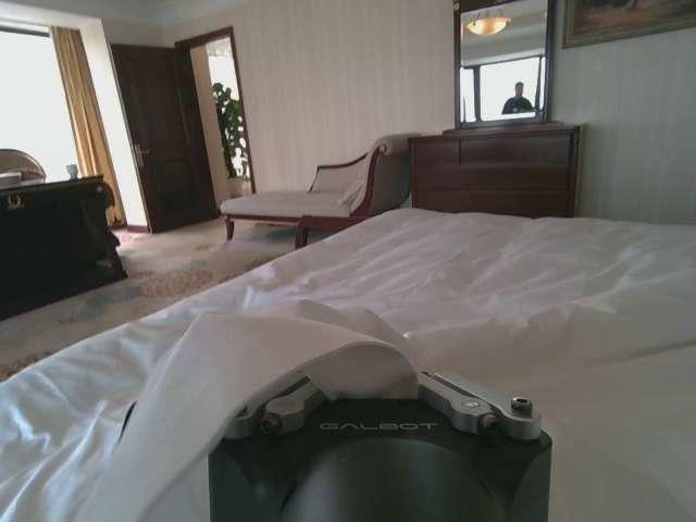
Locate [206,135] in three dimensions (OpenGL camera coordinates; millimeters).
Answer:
(-1616, 1514, -5007)

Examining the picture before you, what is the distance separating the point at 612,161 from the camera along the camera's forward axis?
2.88 metres

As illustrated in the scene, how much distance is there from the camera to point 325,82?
382.0cm

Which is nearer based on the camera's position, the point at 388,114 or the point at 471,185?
the point at 471,185

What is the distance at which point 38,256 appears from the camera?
2827mm

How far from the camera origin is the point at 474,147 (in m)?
2.88

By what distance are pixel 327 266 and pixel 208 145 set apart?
442.3cm

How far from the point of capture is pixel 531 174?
2.75 m

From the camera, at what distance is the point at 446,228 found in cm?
139.3

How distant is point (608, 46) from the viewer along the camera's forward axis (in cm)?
270.6

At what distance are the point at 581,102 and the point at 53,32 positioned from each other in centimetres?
475.6

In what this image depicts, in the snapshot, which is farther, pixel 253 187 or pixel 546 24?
pixel 253 187

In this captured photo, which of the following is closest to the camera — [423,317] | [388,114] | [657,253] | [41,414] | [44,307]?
[41,414]

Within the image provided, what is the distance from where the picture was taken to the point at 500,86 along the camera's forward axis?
3076 millimetres

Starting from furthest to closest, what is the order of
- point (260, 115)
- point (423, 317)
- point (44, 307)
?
1. point (260, 115)
2. point (44, 307)
3. point (423, 317)

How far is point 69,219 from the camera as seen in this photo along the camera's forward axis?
2958 millimetres

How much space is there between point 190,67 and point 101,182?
7.600 feet

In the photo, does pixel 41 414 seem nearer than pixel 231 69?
Yes

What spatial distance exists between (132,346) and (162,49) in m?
4.66

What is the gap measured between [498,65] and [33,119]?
4.30m

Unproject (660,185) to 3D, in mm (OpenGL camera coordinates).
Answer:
(2082, 515, -2777)

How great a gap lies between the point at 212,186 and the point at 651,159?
14.061 feet

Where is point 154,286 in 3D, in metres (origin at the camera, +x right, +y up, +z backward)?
(-1.326, -0.160, -2.993)
